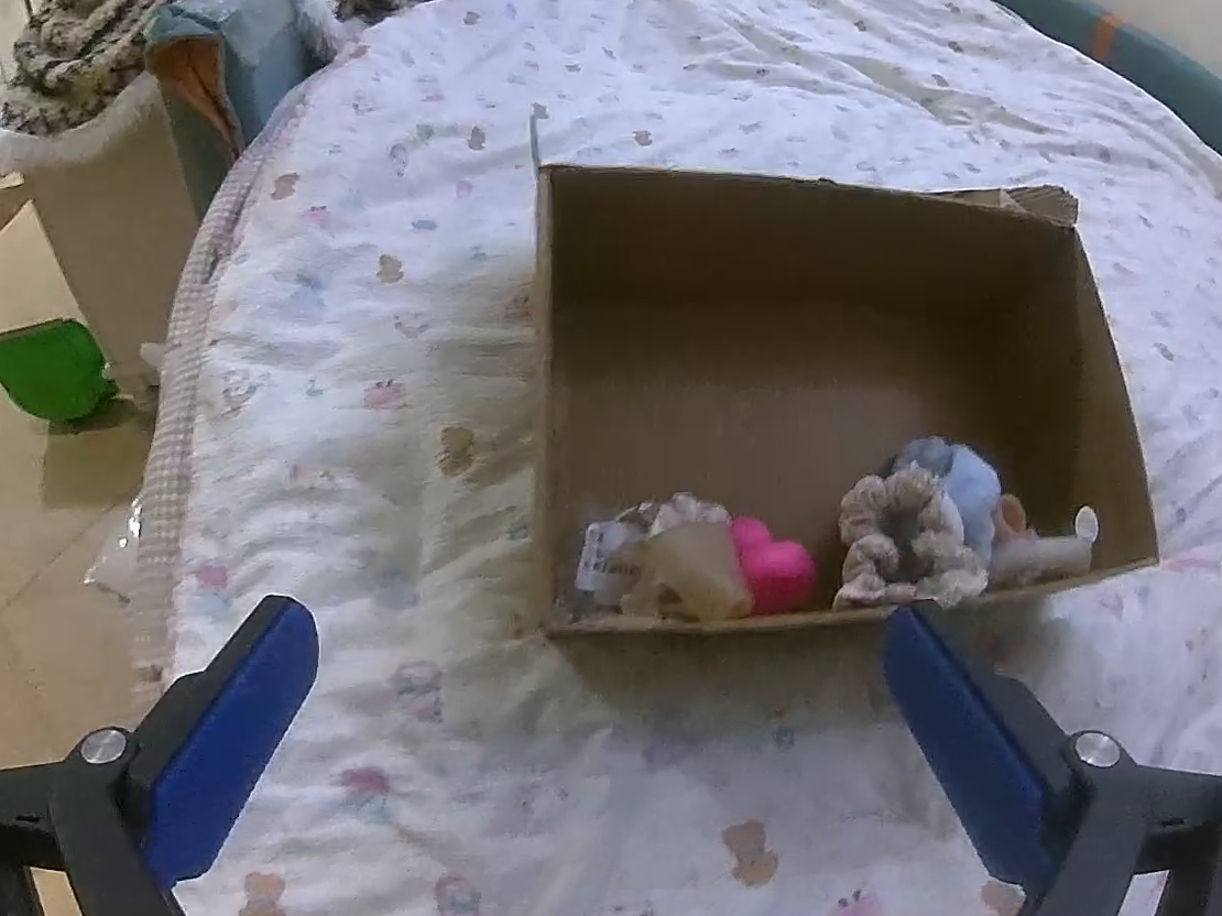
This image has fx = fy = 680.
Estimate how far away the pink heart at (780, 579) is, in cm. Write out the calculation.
Actual size ≈ 4.2 cm
Edges: (765, 523), (789, 613)
Size in pixels = sqrt((789 - 765)^2 + (613 - 523)^2) = 93 px
Depth = focal length * actual size / size in pixels = 680 * 4.2 / 93 = 30.7 cm
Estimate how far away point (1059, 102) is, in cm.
83.5
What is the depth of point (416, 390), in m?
0.370
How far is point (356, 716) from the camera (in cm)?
24.8
